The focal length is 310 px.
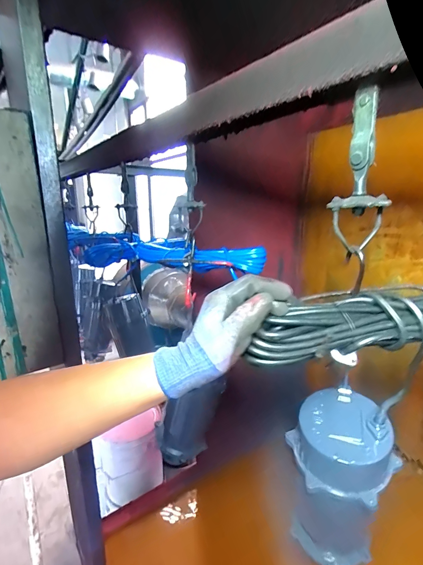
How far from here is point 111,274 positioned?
204.5 cm

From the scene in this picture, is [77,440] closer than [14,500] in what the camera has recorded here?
Yes

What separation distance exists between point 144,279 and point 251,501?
209.3cm

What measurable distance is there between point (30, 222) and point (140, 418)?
0.960 m

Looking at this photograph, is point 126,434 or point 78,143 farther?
point 78,143

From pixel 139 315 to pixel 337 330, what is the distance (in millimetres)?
821

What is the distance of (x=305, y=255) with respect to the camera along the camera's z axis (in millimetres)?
1419

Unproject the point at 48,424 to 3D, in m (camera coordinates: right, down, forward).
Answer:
(-0.174, 0.151, 0.333)

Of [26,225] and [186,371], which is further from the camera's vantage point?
[26,225]

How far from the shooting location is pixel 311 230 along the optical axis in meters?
1.374

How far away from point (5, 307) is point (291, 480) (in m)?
1.089

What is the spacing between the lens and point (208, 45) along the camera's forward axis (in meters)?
0.871

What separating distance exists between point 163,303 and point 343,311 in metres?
2.503

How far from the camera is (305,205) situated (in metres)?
1.353

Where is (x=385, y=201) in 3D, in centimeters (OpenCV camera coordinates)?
(21.6, -10.0, 38.9)

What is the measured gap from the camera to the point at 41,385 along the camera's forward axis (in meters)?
0.349

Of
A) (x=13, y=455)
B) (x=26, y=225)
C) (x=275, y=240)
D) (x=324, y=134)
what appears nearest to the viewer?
(x=13, y=455)

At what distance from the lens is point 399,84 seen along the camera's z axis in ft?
3.021

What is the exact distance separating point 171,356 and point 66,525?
1.905m

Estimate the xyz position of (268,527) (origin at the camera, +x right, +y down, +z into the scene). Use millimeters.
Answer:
(192, 823, 1055)

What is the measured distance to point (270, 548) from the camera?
1012mm

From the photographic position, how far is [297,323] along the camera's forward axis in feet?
1.175

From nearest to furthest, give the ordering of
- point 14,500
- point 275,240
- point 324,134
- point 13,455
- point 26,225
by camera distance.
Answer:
point 13,455 → point 26,225 → point 324,134 → point 275,240 → point 14,500
